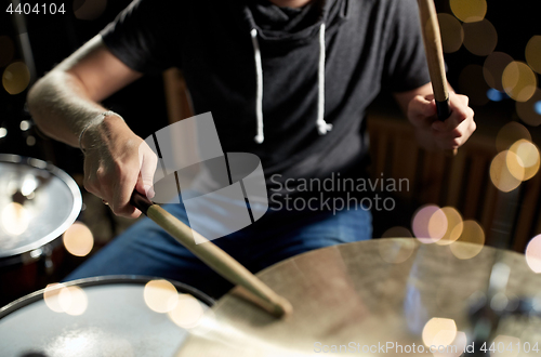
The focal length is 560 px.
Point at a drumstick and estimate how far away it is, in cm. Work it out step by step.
Location: (214, 258)
Endpoints: (132, 195), (288, 314)
Size in pixels = √((288 - 132)² + (314 - 195)²) = 196 px
Real size ≈ 22.6 cm
Distance = focal length × real size / size in pixels = 560 × 22.6 / 196 = 64.6 cm
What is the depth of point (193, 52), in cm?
94.9
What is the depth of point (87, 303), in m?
0.786
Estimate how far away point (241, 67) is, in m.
0.950
